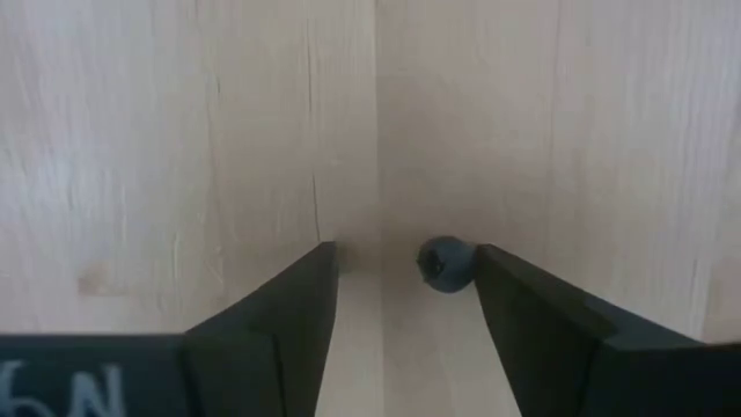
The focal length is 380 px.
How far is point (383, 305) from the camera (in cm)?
9.7
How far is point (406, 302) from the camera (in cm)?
9.7
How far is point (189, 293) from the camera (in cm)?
9.9
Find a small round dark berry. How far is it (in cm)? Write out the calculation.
Location: (445, 264)
Opposite edges: (417, 262), (473, 266)
Size in pixels = √((473 - 417)² + (266 - 262)²) = 56 px
Actual size ≈ 1.4 cm
Distance from the camera = focal length × actual size / size in pixels = 380 × 1.4 / 56 = 9.5 cm
